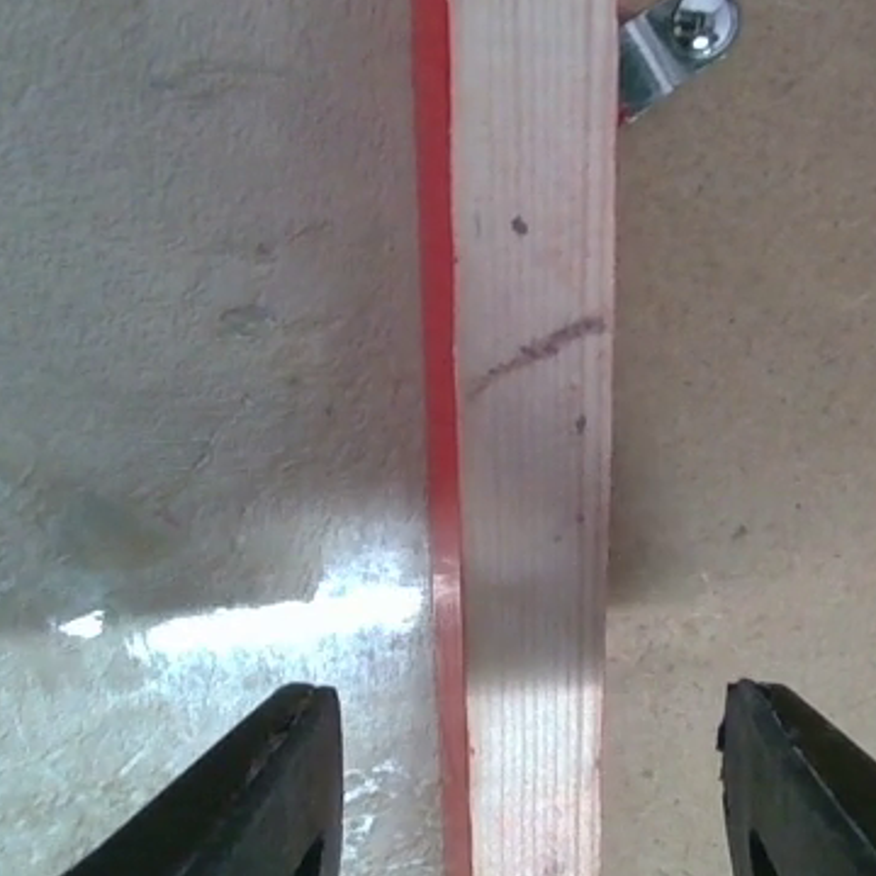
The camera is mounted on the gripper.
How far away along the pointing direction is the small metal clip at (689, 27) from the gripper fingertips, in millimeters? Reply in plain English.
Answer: Around 27 millimeters forward.
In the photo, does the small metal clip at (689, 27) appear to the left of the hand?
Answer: no
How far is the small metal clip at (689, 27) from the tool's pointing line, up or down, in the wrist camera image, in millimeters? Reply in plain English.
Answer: Approximately 65 millimeters up.
